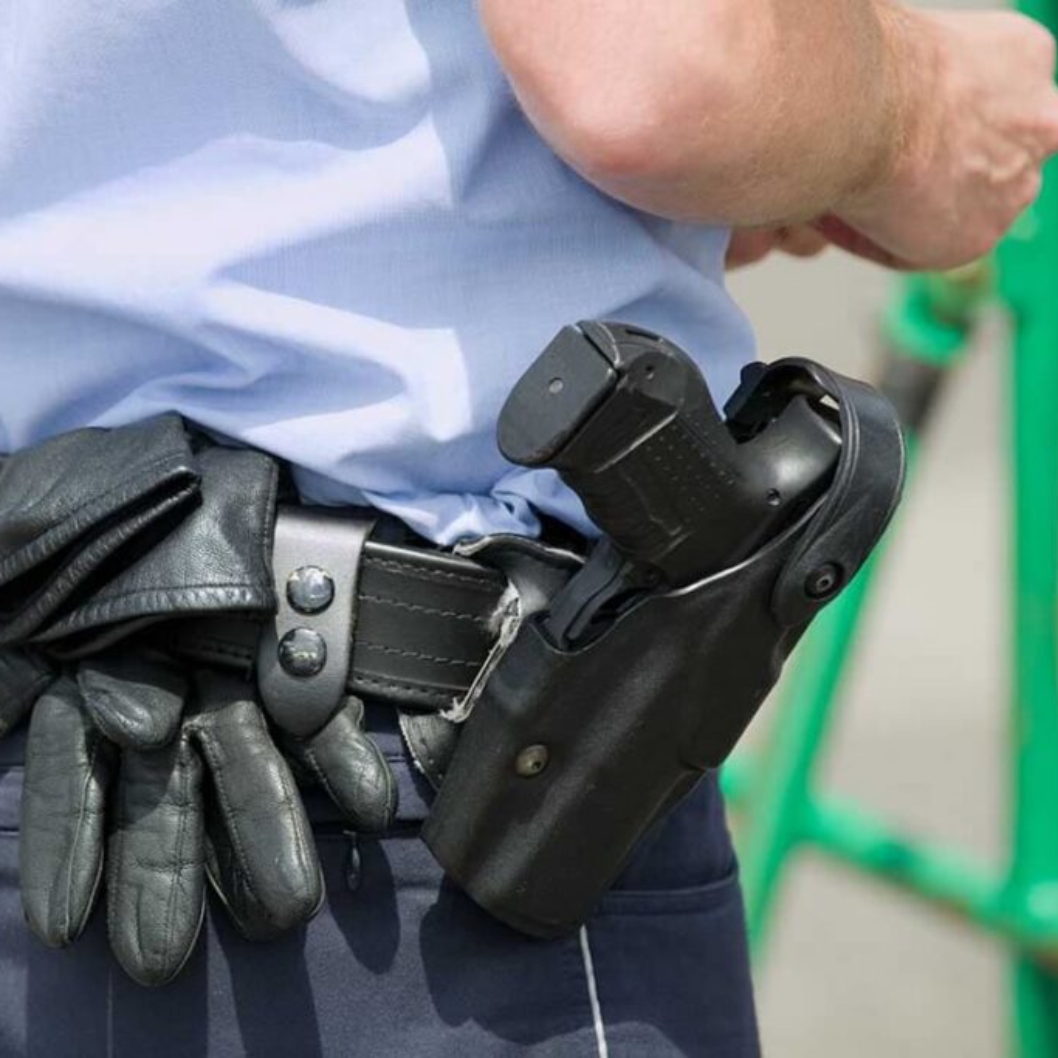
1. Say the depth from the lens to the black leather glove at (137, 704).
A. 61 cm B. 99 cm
B.
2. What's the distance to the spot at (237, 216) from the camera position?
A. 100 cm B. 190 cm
A.
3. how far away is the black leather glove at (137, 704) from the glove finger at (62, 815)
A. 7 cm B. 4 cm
B.
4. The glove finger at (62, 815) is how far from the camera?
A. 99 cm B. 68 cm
A.
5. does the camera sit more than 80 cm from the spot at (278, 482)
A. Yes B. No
A.
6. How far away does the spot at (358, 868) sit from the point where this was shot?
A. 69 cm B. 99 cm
B.
